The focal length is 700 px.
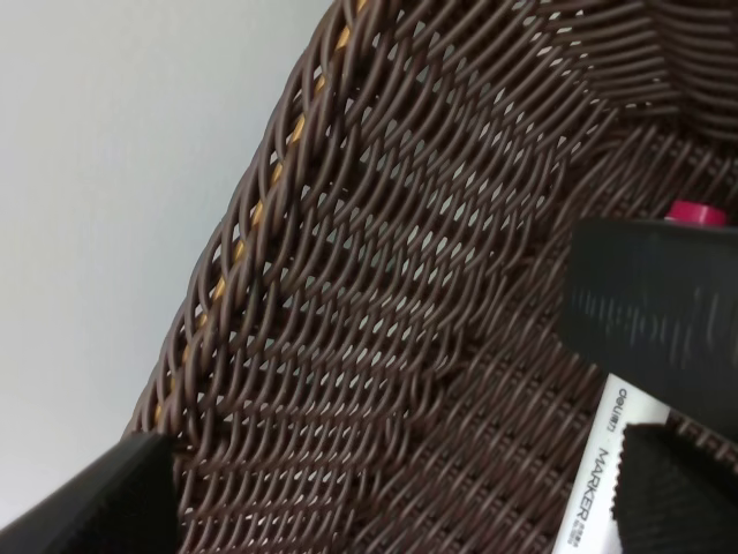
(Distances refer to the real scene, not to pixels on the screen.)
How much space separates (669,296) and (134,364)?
0.812 ft

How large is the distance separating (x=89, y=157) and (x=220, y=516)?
6.61 inches

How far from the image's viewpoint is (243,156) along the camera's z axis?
0.300 metres

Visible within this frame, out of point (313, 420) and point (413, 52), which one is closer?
point (413, 52)

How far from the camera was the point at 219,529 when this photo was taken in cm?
23.6

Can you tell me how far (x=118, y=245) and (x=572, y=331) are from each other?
213 mm

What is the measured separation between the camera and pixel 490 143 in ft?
0.706

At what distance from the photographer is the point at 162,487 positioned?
0.380ft

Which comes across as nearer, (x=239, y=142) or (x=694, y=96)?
(x=694, y=96)

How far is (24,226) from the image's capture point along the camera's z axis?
306mm

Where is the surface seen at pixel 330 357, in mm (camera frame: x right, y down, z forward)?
(-14, 23, 219)

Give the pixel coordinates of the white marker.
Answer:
[605,478]

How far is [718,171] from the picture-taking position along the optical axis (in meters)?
0.210

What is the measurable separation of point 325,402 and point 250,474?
0.111 ft

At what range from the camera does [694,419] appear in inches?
5.21

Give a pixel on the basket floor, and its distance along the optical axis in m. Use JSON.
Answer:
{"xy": [382, 300], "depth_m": 0.219}

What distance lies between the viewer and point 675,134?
0.217 metres

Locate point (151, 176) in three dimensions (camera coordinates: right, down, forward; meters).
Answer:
(-0.097, -0.047, 0.308)

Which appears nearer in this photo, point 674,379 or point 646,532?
point 646,532
